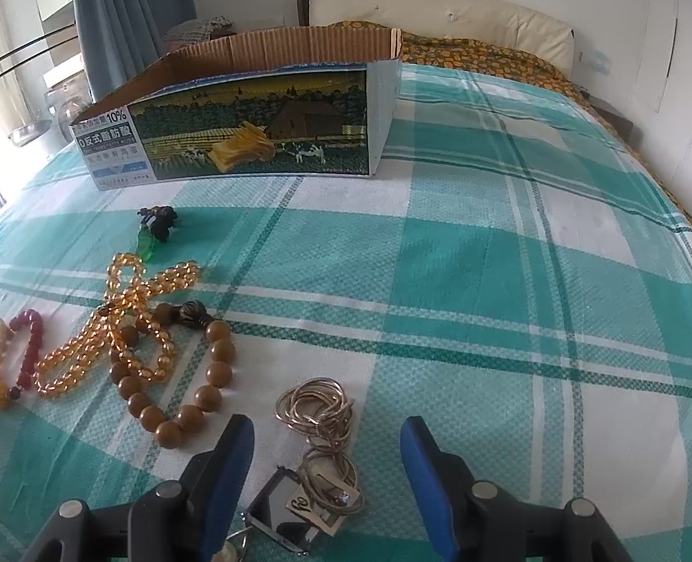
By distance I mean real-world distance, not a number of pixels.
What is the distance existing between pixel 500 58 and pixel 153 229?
209.3 centimetres

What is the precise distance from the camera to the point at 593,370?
13.7cm

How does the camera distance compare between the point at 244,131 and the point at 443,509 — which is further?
the point at 244,131

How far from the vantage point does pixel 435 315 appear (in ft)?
0.53

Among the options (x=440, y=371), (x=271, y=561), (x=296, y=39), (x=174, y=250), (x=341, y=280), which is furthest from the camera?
(x=296, y=39)

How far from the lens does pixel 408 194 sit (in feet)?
0.76

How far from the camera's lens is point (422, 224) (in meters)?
0.21

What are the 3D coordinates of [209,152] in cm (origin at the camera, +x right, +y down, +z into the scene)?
(-10.3, -10.3, 24.4)

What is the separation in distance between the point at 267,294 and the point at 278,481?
94 mm

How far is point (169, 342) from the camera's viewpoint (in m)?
0.15

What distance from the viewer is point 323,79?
0.19 meters

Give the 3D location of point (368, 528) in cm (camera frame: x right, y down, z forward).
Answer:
(0.9, 8.5, 9.9)

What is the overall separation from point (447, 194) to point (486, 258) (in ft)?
0.21

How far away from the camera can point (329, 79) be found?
0.19 metres

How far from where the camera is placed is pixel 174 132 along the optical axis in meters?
0.23

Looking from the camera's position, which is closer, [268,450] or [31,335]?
[268,450]

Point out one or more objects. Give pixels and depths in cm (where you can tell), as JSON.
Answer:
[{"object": "amber bead necklace", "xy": [128, 332]}, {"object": "green pendant", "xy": [156, 224], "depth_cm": 20.4}, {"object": "coiled gold chain", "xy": [321, 420]}, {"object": "square-pendant necklace", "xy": [284, 510]}, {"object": "brown wooden bead bracelet", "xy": [213, 374]}]

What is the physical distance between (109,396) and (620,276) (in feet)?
1.01
